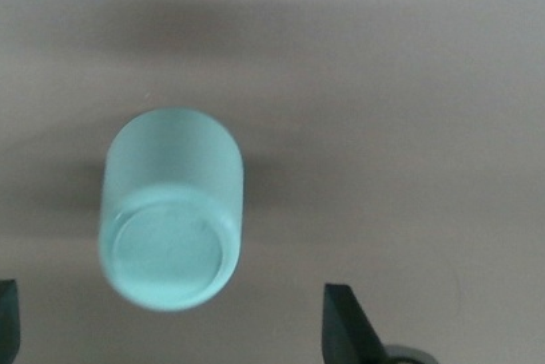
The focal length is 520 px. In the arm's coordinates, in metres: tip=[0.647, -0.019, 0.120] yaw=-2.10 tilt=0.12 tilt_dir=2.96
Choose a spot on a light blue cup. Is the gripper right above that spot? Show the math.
Light blue cup: pixel (172, 179)
Spot straight below the gripper: (177, 234)
Error right in the picture: about -0.001 m
Error up in the picture: about 0.020 m
Picture right, in the arm's axes = (cos(yaw), sin(yaw)) = (cos(-2.10), sin(-2.10)) = (-0.505, -0.863)
Picture up, in the arm's axes = (-sin(yaw), cos(yaw)) = (0.863, -0.505)
Move = error right * picture right + error up * picture up = -0.001 * (-0.505, -0.863) + 0.020 * (0.863, -0.505) = (0.018, -0.009) m
Target = tip + move = (0.647, -0.019) + (0.018, -0.009) = (0.665, -0.028) m
Length of the move = sqrt(0.018^2 + (-0.009)^2) = 0.02012 m
Lined up (within 0.02 m)? 0.02012 >= 0.02, so no
